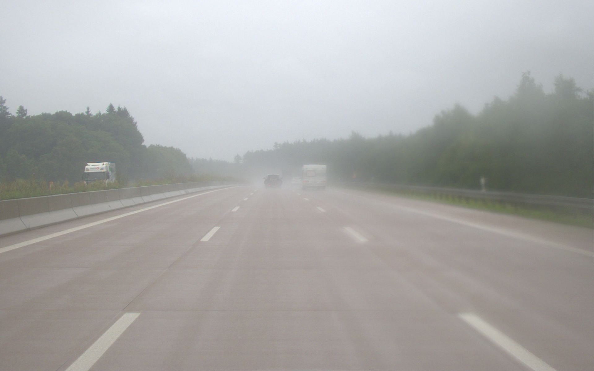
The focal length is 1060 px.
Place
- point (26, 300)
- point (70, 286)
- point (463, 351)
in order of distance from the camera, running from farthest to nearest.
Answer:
point (70, 286)
point (26, 300)
point (463, 351)

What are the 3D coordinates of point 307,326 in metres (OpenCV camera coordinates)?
(0.12, 1.44, 10.62)

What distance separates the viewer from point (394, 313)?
37.5 ft

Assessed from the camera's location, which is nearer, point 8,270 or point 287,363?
point 287,363

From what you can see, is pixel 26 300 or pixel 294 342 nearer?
pixel 294 342

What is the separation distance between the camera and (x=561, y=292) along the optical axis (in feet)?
45.5

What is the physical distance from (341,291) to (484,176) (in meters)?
34.5

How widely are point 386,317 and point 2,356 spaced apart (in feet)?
13.4

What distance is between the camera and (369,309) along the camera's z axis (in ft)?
38.3

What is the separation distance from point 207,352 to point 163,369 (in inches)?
25.6

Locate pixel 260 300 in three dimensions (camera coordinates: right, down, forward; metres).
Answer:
(-0.41, 1.41, 12.64)

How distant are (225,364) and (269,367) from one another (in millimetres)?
344

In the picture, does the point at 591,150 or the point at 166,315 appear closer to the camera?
the point at 166,315

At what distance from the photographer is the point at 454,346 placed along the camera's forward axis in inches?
364

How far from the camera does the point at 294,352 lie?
29.0ft

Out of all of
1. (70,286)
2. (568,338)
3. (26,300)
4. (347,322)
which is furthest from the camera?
(70,286)

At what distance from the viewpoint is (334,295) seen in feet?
43.4

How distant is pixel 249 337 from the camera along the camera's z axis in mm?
9867

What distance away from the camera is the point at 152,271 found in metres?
16.0

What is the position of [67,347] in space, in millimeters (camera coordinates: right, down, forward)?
(-1948, 1411, 9070)

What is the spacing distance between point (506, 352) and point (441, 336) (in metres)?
1.01

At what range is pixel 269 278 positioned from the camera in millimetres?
15126

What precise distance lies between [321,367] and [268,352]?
0.83 m
